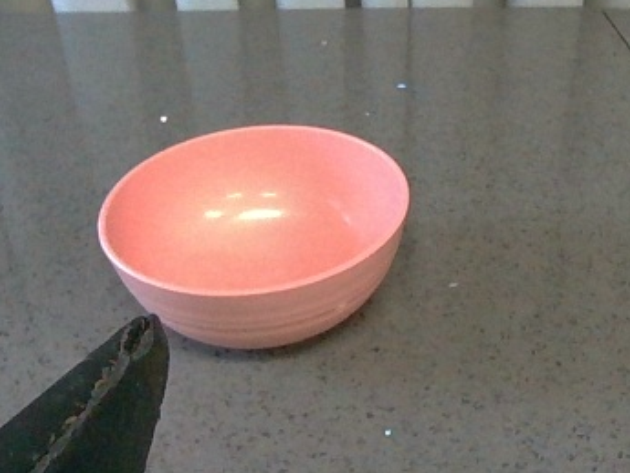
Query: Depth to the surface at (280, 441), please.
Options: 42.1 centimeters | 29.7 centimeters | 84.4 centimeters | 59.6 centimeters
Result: 29.7 centimeters
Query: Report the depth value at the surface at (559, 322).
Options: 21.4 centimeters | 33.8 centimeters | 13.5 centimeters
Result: 33.8 centimeters
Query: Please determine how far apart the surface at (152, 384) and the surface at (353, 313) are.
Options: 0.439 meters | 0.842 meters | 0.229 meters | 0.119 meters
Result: 0.229 meters
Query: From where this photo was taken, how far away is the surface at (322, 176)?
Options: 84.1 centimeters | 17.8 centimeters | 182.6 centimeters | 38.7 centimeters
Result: 38.7 centimeters
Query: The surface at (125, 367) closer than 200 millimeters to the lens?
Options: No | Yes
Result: Yes
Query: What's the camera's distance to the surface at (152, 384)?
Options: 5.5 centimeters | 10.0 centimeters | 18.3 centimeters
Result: 10.0 centimeters
